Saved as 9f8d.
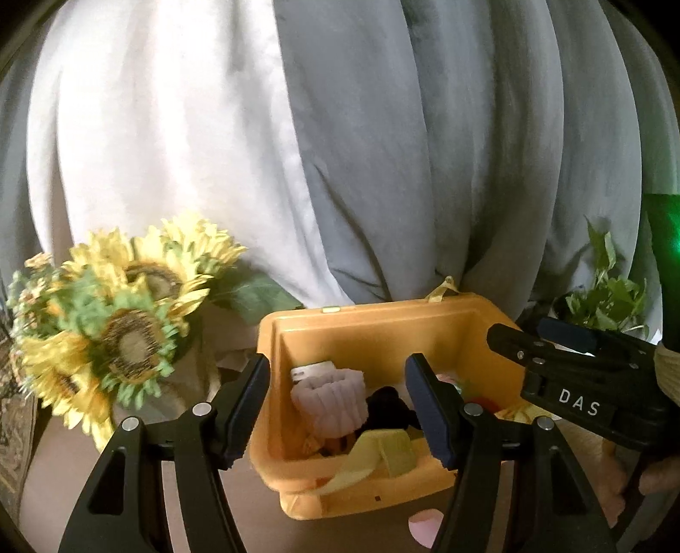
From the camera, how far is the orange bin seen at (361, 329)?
11.9 in
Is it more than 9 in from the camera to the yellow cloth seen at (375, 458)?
No
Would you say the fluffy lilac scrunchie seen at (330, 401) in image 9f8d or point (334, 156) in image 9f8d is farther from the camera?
Point (334, 156) in image 9f8d
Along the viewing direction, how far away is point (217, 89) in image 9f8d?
7.6 in
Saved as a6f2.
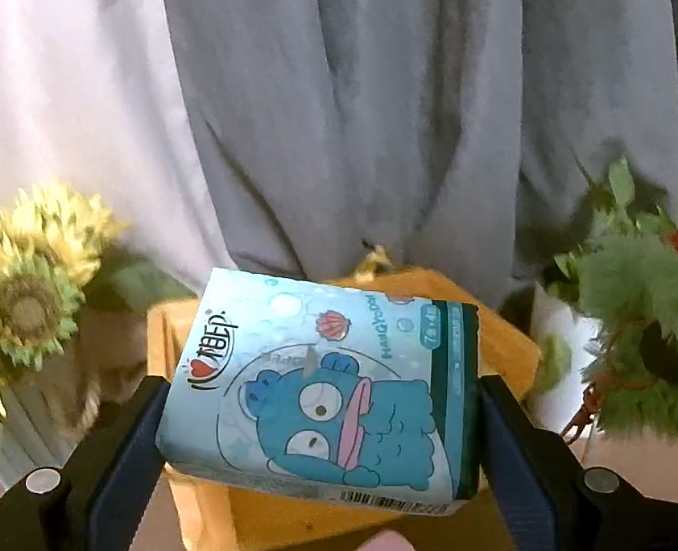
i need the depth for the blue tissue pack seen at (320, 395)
4.2 in
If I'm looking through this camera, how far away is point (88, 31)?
13.4 in
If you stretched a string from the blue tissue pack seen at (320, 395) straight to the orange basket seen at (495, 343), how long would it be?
12.8 in
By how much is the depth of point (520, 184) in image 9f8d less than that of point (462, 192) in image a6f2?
8.8 in
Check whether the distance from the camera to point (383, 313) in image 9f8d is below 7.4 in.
No
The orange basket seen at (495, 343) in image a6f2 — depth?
15.7 in
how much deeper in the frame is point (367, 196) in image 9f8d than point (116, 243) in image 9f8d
4.3 in
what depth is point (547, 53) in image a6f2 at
18.3 in
